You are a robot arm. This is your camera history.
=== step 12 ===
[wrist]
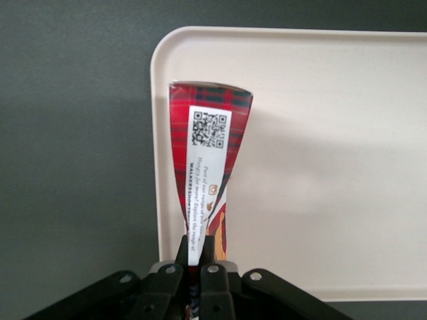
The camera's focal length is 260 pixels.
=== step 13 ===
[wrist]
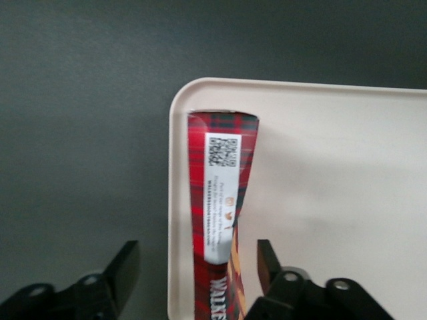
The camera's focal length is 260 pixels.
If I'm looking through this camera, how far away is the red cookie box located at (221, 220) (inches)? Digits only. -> 5.7
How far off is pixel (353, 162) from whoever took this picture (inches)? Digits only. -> 9.8
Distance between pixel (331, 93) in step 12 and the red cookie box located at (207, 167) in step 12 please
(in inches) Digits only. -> 6.5
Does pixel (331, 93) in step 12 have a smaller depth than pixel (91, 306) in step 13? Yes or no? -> No
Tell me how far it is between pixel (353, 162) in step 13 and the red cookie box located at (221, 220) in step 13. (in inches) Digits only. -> 6.8
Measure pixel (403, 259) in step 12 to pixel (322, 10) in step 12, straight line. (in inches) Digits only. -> 10.4
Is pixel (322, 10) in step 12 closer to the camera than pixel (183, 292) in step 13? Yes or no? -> Yes
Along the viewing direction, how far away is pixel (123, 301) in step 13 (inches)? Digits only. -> 4.9
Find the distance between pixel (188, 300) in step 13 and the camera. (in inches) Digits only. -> 10.7
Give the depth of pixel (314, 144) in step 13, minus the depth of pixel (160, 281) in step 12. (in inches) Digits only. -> 5.5
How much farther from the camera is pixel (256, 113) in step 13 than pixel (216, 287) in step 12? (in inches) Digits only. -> 5.5
